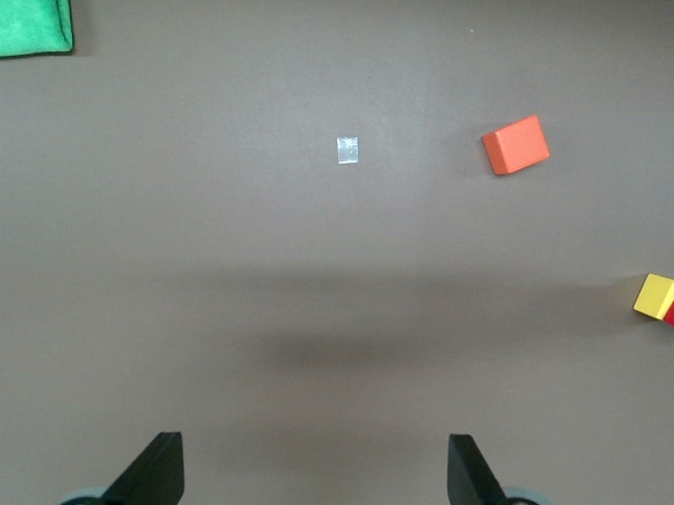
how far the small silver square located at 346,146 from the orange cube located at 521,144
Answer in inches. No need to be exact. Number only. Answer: 8
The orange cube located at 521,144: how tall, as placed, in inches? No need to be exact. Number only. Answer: 2
